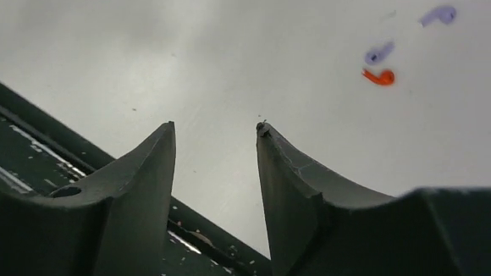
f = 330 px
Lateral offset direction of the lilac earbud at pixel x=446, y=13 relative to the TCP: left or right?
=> Right.
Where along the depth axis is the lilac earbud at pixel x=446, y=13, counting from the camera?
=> 12.8 inches.
